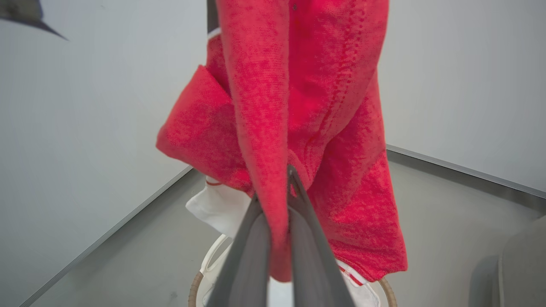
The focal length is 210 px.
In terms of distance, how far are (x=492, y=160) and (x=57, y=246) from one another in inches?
40.72

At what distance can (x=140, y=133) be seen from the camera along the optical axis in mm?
506

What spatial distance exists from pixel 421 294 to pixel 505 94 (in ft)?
1.490

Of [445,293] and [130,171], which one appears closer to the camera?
[445,293]

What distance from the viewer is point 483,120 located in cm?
45.9

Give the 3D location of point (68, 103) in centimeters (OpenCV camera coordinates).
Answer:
(-38.0, -9.4, 37.4)

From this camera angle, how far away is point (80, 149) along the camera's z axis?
0.415 meters

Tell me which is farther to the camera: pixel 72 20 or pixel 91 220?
pixel 91 220

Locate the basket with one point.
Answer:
(193,292)

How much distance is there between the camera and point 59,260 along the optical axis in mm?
445

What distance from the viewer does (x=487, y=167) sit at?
50.9 centimetres

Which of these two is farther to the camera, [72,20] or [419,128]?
[419,128]

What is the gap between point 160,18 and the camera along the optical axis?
17.79 inches

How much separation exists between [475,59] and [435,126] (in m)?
0.171

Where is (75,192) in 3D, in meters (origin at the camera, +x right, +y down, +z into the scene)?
(-0.423, 0.084, 0.434)

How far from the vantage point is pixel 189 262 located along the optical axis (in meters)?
0.512

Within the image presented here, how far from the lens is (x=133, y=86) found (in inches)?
18.00

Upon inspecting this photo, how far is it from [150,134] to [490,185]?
97.0cm

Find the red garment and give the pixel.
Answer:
(307, 94)
